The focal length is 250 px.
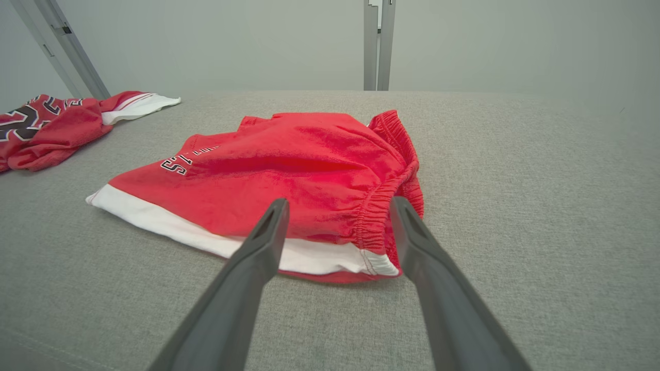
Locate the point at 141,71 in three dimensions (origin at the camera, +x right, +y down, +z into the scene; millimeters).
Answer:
(-651, -391, 858)

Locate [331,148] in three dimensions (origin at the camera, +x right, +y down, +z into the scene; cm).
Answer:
(0.2, -3.4, 24.2)

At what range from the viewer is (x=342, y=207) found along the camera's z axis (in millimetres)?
174

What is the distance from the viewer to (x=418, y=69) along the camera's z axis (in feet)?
2.29

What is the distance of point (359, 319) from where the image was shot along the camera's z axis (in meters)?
0.18

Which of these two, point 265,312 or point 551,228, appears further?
point 551,228

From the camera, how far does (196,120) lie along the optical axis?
0.40 metres

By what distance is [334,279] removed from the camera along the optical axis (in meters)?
0.18

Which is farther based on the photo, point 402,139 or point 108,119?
point 108,119

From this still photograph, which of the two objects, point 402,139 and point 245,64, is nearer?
point 402,139

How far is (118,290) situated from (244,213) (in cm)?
12.2

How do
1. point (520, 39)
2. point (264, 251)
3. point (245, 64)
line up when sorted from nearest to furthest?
point (264, 251) < point (520, 39) < point (245, 64)

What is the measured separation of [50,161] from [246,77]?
1.888 ft

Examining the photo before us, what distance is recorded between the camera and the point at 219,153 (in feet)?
0.80

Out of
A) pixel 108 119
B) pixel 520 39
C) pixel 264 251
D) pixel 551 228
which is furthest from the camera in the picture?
pixel 520 39

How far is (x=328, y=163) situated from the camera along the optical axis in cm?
23.3

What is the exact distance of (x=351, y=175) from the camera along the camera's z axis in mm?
230

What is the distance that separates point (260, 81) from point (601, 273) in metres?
0.85

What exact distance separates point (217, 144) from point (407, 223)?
0.27 meters

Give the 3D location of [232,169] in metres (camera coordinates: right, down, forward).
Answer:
(-0.094, -0.014, 0.248)

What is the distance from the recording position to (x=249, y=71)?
788 mm

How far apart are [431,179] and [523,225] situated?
0.09 m

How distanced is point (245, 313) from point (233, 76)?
2.895 feet
